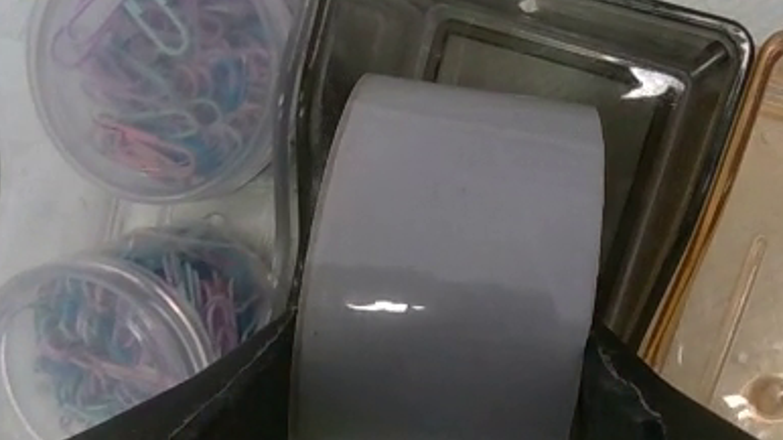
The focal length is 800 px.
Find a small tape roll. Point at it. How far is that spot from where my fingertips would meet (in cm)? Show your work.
Where the fingertips would meet: at (439, 333), depth ≈ 14.9 cm
Small tape roll: at (453, 258), depth ≈ 12.6 cm
Ahead = object depth - fingertip depth = 12.6 - 14.9 = -2.3 cm
Right of the fingertips ≈ 0.3 cm
Down from the fingertips ≈ -1.4 cm
Straight-line distance = √(ahead² + right² + down²) = √((-2.3)² + 0.3² + (-1.4)²) = 2.7 cm
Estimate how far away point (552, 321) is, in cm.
12.5
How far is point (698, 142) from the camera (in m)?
0.149
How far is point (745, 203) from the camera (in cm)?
20.4
